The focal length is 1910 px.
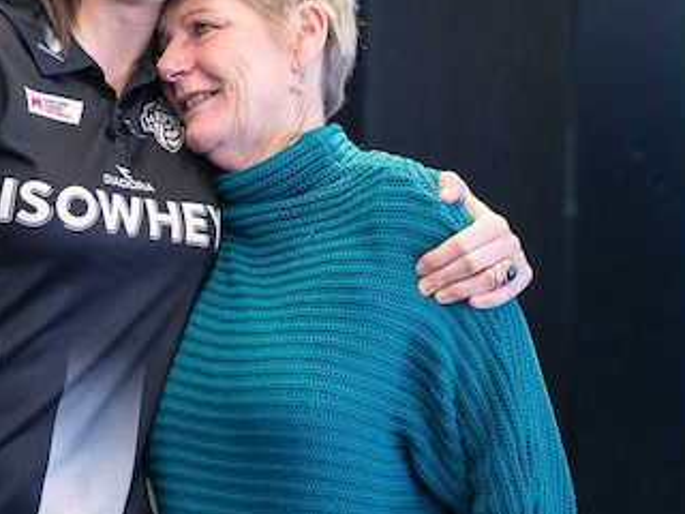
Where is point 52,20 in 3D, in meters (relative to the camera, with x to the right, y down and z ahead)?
(-0.28, -0.23, 1.85)

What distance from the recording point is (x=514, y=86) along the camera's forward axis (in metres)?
4.41

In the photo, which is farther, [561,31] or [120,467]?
[561,31]

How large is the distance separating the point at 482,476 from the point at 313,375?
180 mm

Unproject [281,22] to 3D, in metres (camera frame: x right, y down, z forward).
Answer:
(-0.06, -0.23, 1.89)

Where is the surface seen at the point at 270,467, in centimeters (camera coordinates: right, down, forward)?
(-7, 19, 176)

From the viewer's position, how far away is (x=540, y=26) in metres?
4.40

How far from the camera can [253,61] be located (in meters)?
1.87

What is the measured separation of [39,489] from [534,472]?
18.0 inches

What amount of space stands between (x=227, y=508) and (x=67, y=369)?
0.65 feet

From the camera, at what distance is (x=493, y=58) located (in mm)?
4412

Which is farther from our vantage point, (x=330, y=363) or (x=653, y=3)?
(x=653, y=3)

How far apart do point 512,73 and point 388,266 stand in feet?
8.87

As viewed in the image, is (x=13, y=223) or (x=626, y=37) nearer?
(x=13, y=223)

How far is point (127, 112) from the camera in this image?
1859 millimetres

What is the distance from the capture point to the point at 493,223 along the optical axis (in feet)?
5.82

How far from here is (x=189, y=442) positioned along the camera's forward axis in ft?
5.92

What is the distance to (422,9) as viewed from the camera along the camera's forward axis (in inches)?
174

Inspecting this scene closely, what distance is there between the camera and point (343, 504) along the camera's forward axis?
175 centimetres

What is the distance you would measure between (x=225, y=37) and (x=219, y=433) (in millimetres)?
389

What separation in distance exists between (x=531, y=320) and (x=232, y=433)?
274 cm
